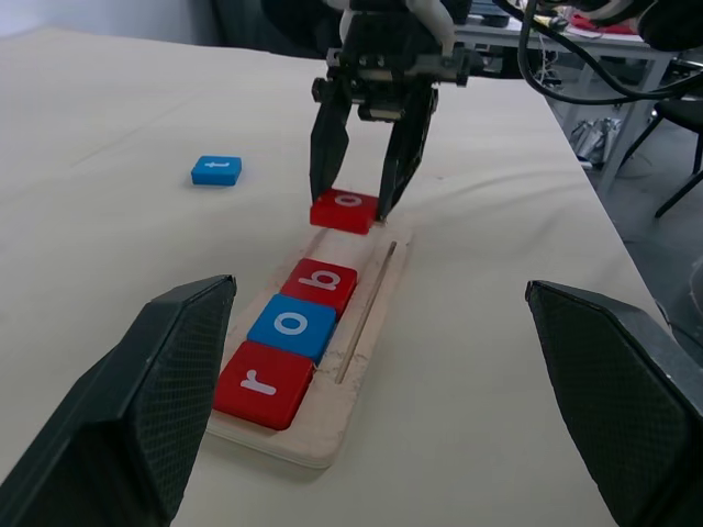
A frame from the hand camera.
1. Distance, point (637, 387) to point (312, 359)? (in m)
0.118m
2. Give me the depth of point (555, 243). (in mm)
277mm
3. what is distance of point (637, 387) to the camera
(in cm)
6.5cm
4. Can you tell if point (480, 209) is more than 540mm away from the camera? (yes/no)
No
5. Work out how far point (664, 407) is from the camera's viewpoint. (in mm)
61mm
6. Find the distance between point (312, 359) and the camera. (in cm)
16.7cm
